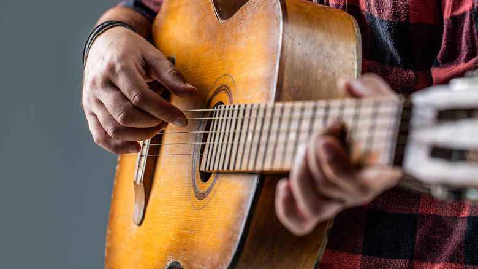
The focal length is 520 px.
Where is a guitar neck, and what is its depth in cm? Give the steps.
Pixel: (294, 129)
Edge pixels: (206, 142), (401, 121)
Size in the image = √((401 − 206)² + (142 − 121)²) = 196 px
Real size ≈ 33.8 cm
Depth = focal length × real size ÷ size in the image = 520 × 33.8 ÷ 196 = 89.7 cm
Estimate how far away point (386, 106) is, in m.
0.738
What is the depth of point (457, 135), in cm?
67.7
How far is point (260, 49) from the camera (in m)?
1.096
